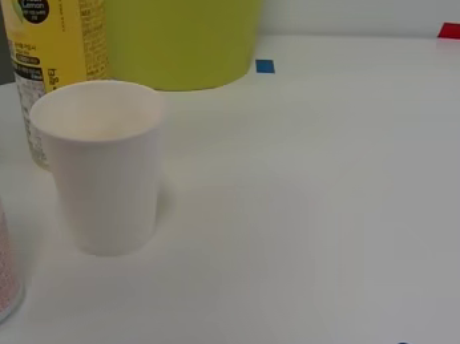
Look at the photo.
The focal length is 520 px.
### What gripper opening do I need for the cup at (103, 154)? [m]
0.057

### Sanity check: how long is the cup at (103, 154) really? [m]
0.098

